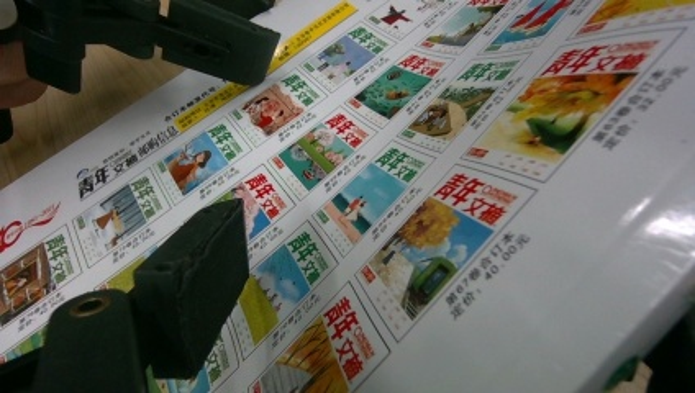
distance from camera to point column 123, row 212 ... 0.14 metres
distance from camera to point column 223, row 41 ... 0.13 metres
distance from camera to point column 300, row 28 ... 0.16 metres
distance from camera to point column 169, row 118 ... 0.15 metres
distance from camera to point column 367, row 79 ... 0.14 metres
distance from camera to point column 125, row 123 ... 0.16 metres
